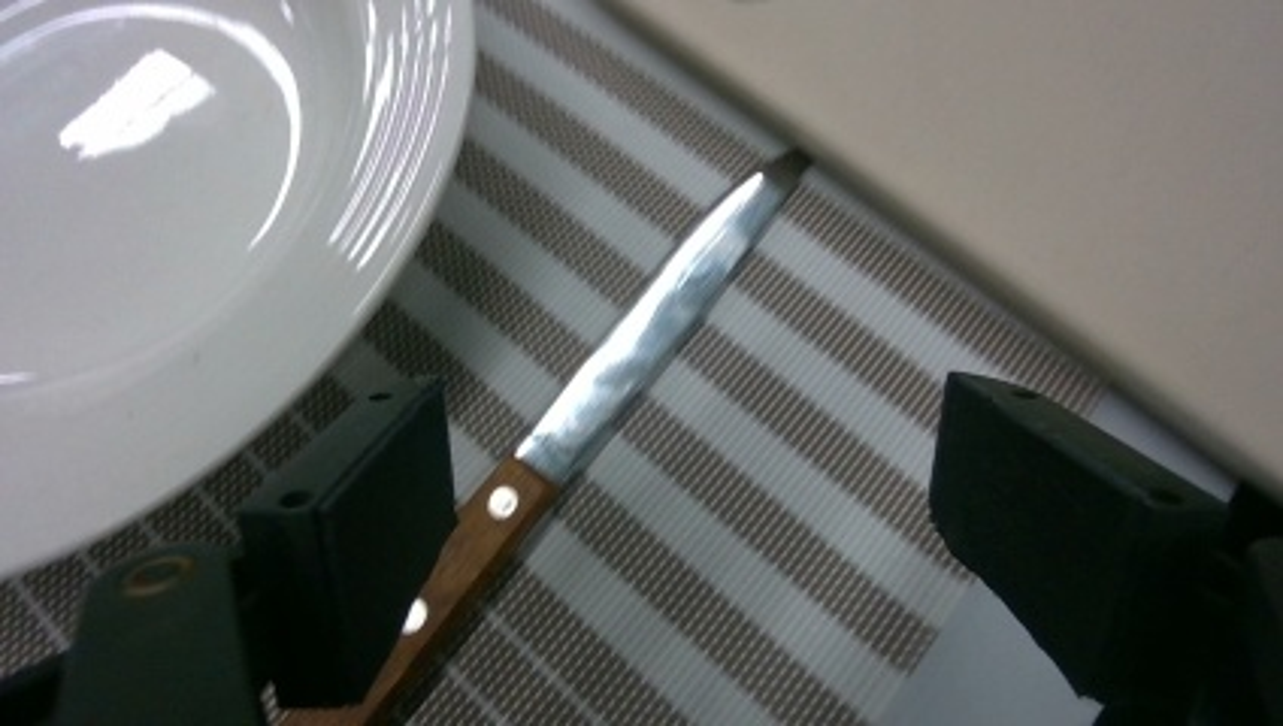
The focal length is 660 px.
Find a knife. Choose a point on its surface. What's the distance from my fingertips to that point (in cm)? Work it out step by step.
Where the fingertips would meet: pixel (697, 406), depth: about 11.4 cm
Knife: pixel (500, 512), depth: about 13.8 cm
Ahead = object depth - fingertip depth = 13.8 - 11.4 = 2.4 cm
Right of the fingertips: about -3.9 cm
Down from the fingertips: about 2.4 cm
Straight-line distance = sqrt(ahead^2 + right^2 + down^2) = sqrt(2.4^2 + (-3.9)^2 + 2.4^2) = 5.2 cm
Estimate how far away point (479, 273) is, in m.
0.166
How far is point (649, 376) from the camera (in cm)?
15.6
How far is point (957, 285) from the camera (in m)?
0.163
